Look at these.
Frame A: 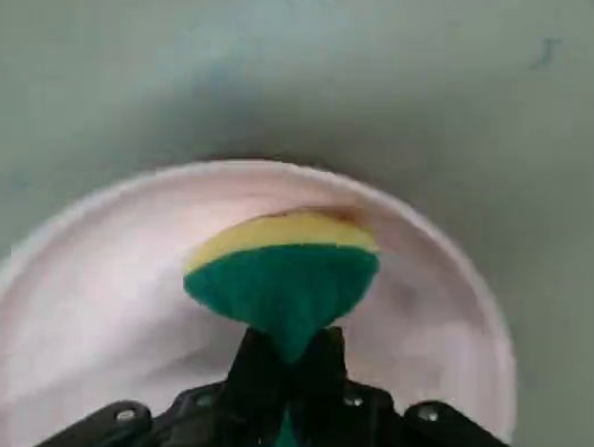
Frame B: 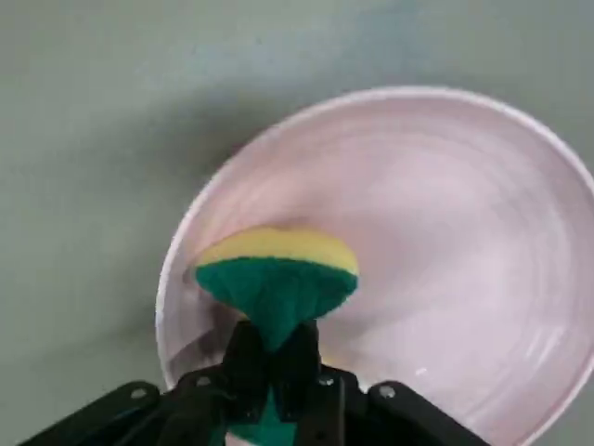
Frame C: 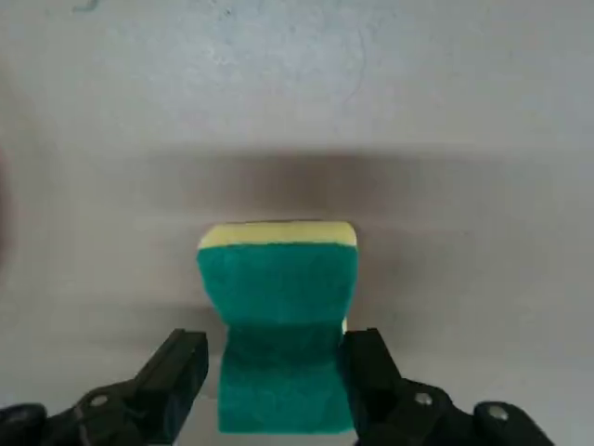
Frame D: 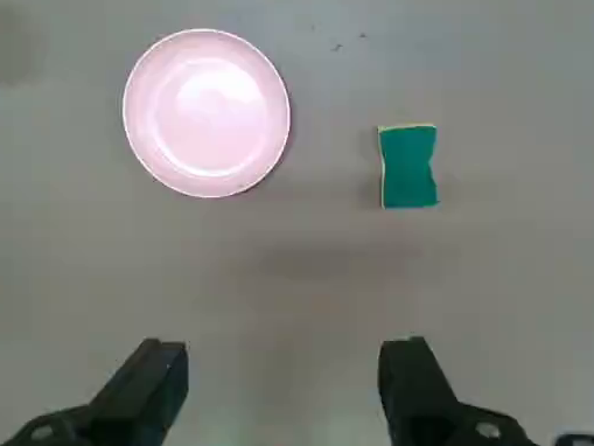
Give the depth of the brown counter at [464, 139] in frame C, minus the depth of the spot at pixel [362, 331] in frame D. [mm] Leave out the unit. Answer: -472
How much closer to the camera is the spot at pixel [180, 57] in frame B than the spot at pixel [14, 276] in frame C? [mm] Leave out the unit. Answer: 44
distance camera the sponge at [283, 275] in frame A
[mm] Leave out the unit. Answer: 143
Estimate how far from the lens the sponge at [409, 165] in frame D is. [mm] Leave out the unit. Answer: 556
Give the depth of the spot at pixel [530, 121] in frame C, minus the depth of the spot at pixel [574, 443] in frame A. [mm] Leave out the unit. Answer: -40
